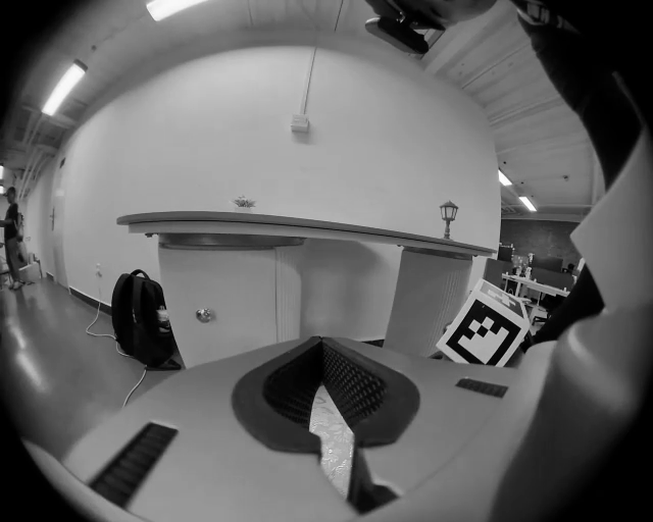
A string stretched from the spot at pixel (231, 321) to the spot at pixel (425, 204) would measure 1130 millimeters.
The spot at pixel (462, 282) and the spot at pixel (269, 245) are 604 millimeters apart.
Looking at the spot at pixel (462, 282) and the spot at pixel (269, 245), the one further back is the spot at pixel (462, 282).
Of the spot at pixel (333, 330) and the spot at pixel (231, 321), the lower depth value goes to the spot at pixel (231, 321).
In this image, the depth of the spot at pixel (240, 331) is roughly 266 millimeters.
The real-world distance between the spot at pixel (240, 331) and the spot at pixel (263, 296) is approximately 87 millimeters.
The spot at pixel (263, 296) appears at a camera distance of 286 millimeters.
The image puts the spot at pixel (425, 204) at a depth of 850 millimeters.
